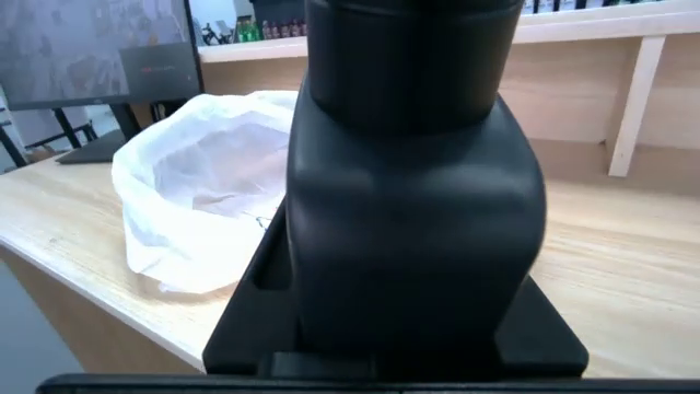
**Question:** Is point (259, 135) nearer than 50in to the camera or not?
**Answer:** yes

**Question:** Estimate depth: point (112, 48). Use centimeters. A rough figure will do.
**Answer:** about 72cm

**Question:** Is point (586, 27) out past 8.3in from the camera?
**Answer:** yes

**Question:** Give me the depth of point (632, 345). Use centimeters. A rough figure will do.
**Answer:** about 25cm

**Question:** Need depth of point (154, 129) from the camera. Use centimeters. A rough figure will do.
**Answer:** about 44cm

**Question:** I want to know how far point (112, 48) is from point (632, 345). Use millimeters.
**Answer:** about 918mm

